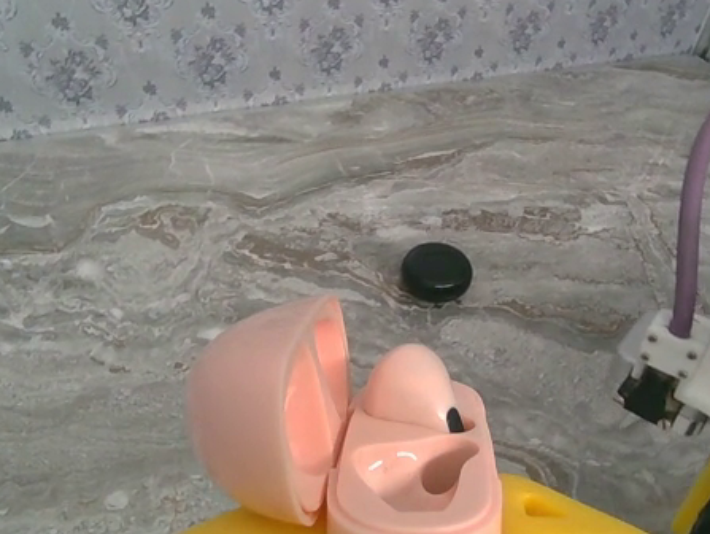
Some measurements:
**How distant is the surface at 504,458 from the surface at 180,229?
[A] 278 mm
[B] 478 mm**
[A]

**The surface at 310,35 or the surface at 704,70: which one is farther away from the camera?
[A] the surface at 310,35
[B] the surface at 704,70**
[B]

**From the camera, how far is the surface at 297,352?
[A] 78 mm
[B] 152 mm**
[A]

